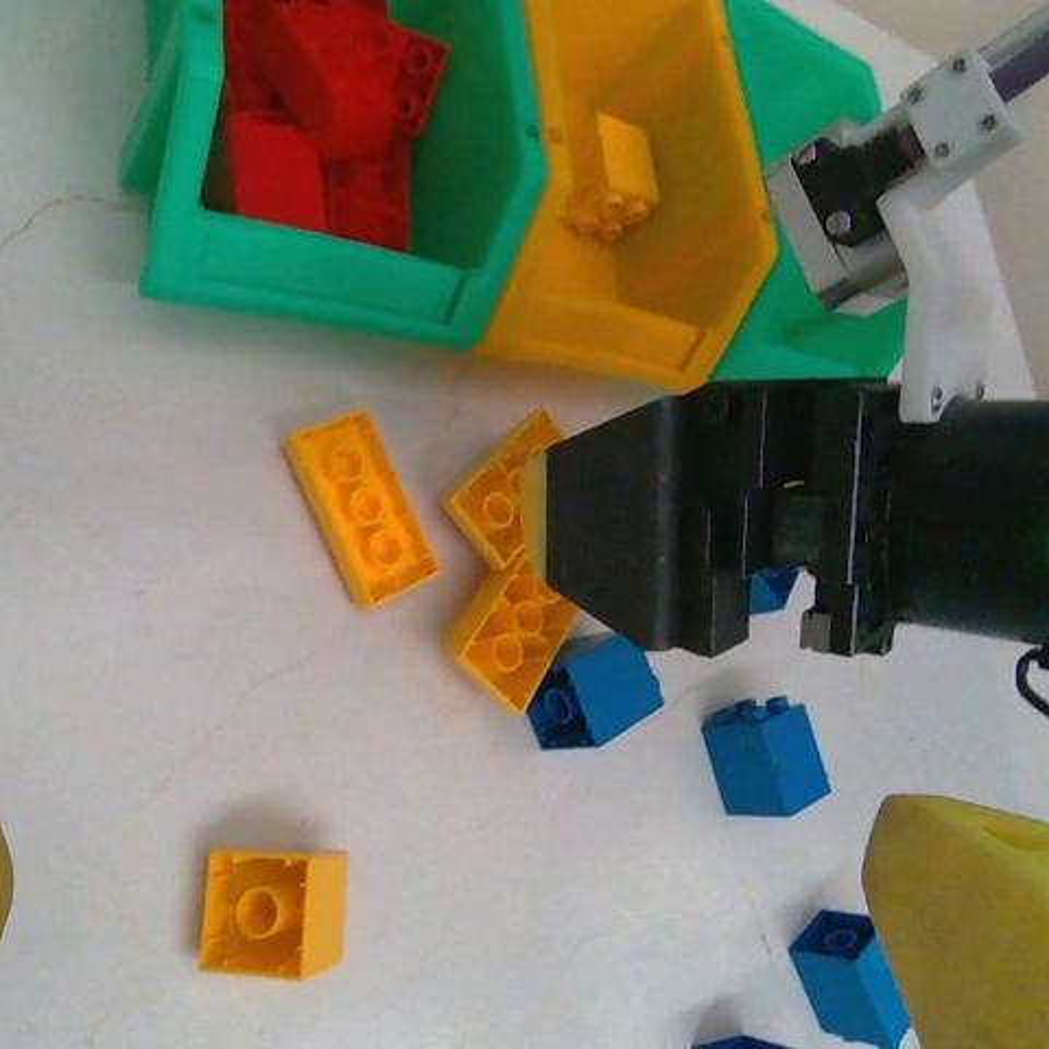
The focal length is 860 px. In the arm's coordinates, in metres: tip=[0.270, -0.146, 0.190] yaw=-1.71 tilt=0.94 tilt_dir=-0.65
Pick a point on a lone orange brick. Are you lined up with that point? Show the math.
Lone orange brick: at (274, 908)
Going straight down, the gripper lands at: (82, 830)
Offset right in the image ≈ 0.051 m
Offset up in the image ≈ -0.021 m
Image right, in the arm's axes = (cos(yaw), sin(yaw)) = (cos(-1.71), sin(-1.71)) = (-0.139, -0.990)
Image up, in the arm's axes = (-sin(yaw), cos(yaw)) = (0.990, -0.139)
Move = offset right * image right + offset up * image up = 0.051 * (-0.139, -0.990) + (-0.021) * (0.990, -0.139) = (-0.028, -0.048) m
New position = tip + move = (0.270, -0.146) + (-0.028, -0.048) = (0.242, -0.194) m
Length of the move = sqrt((-0.028)^2 + (-0.048)^2) = 0.056 m
Lined up (within 0.02 m)? 0.056 >= 0.02, so no
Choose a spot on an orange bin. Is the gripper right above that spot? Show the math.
Orange bin: at (682, 328)
Going straight down, the gripper lands at: (82, 830)
Offset right in the image ≈ 0.204 m
Offset up in the image ≈ 0.193 m
Image right, in the arm's axes = (cos(yaw), sin(yaw)) = (cos(-1.71), sin(-1.71)) = (-0.139, -0.990)
Image up, in the arm's axes = (-sin(yaw), cos(yaw)) = (0.990, -0.139)
Move = offset right * image right + offset up * image up = 0.204 * (-0.139, -0.990) + 0.193 * (0.990, -0.139) = (0.163, -0.229) m
New position = tip + move = (0.270, -0.146) + (0.163, -0.229) = (0.433, -0.375) m
Length of the move = sqrt(0.163^2 + (-0.229)^2) = 0.281 m
Lined up (within 0.02 m)? 0.281 >= 0.02, so no
